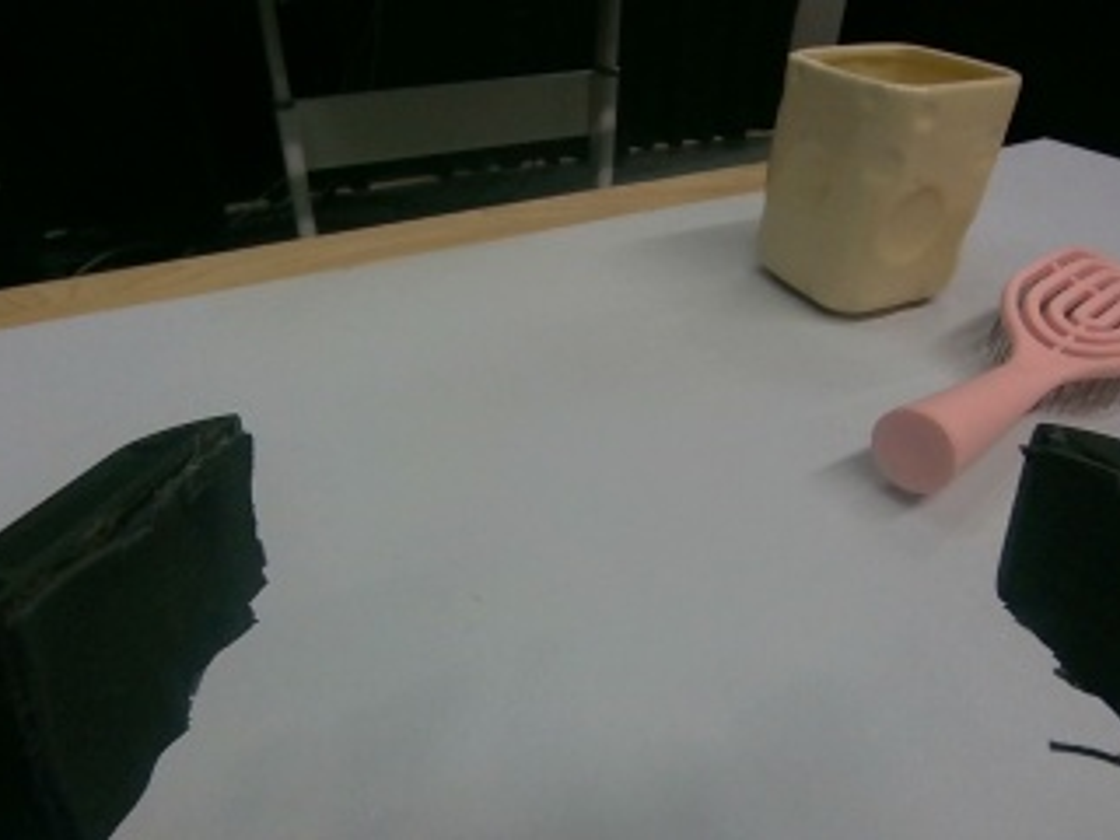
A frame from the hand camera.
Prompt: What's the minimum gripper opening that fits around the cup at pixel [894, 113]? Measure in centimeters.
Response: 9.6

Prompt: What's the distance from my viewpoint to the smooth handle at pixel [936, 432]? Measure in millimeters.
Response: 252

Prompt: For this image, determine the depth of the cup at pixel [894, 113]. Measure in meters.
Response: 0.315

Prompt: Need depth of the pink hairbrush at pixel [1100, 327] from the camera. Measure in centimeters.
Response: 31.6

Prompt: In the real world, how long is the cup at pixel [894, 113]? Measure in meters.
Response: 0.140

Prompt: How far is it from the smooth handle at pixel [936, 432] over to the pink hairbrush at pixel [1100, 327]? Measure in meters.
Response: 0.128

